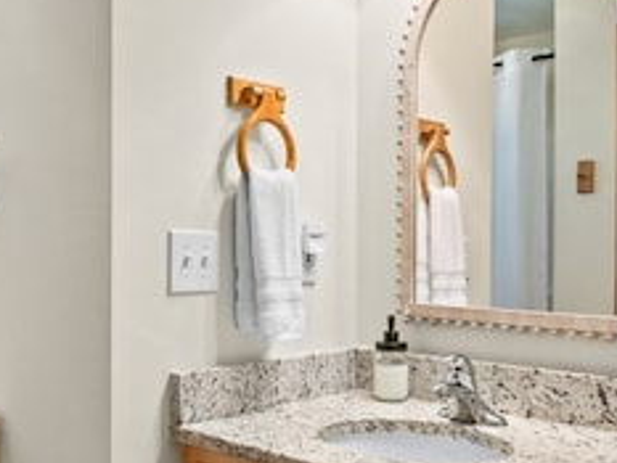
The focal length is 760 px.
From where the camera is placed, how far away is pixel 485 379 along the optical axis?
160 centimetres

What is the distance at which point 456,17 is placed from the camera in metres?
1.72

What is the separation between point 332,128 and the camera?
184 cm

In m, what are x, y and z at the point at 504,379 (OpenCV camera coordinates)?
(0.41, 0.31, 1.57)

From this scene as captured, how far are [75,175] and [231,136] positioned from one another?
33cm

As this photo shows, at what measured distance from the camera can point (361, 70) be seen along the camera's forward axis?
1887 millimetres

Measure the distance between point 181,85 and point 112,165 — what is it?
0.76 ft

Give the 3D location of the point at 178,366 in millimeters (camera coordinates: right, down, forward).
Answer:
(-259, 270, 1501)

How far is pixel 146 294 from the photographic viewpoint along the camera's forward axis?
145 centimetres

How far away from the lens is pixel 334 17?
1.84m

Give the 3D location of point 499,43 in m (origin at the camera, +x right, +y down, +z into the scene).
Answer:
(0.41, -0.40, 1.65)

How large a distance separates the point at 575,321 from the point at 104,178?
37.4 inches

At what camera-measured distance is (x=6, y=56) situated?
1691mm

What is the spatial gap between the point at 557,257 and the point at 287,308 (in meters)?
0.56

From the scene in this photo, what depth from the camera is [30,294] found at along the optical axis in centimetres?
161

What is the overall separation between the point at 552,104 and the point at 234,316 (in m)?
0.79

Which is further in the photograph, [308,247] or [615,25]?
[308,247]

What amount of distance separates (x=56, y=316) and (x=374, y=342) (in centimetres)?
75

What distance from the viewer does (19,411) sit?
163 centimetres
